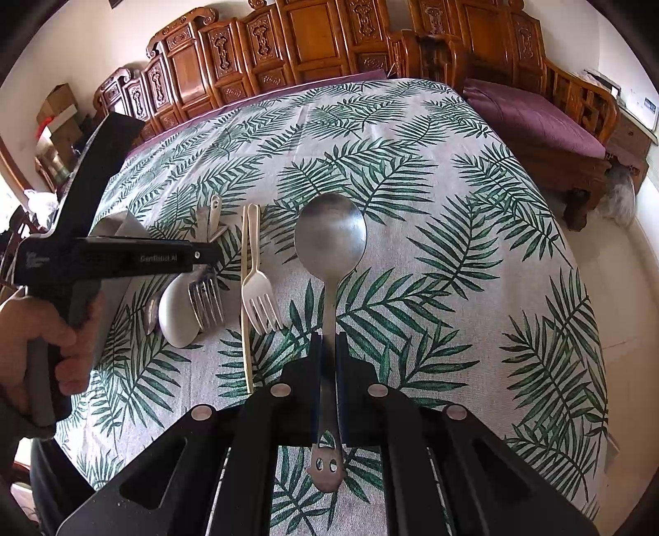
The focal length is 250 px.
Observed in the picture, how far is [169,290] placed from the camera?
191 millimetres

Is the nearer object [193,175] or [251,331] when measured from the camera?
[251,331]

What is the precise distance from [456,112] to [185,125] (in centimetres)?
128.0

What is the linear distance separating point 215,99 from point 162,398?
143.1 centimetres

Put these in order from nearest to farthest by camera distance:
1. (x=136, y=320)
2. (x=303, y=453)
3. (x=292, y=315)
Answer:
(x=303, y=453), (x=292, y=315), (x=136, y=320)

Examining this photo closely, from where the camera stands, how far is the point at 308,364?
0.10 meters

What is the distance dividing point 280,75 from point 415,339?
129.1cm

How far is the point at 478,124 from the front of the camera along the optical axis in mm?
293

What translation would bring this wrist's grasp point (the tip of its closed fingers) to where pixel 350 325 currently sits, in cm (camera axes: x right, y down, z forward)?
(1.4, -0.4, 4.4)

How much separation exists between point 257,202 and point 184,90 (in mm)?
1392

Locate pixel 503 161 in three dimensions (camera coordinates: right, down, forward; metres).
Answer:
(0.221, -0.146, 0.238)

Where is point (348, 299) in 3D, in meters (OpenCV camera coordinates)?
(0.015, 0.016, 0.184)

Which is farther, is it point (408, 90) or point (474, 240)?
point (408, 90)

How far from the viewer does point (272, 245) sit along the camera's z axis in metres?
0.23

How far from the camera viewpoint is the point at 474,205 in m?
0.21

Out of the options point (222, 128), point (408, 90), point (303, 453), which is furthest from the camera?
point (222, 128)

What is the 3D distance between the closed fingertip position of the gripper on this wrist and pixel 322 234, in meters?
0.06

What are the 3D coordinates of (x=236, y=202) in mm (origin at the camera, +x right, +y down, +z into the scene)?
(-108, -90, 278)

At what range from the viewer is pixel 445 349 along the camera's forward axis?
14.9 cm

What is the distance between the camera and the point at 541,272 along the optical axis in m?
0.16

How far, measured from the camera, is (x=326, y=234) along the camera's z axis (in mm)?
142

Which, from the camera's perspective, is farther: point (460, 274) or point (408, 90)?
point (408, 90)

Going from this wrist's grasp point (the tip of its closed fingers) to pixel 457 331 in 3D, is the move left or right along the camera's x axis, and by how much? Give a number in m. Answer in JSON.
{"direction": "right", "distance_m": 0.087}

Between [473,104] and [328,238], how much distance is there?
2.395 ft

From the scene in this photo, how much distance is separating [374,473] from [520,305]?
0.510 feet

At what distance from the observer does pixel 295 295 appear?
0.19 m

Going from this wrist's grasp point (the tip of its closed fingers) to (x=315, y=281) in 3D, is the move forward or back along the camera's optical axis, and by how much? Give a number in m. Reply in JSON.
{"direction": "forward", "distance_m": 0.068}
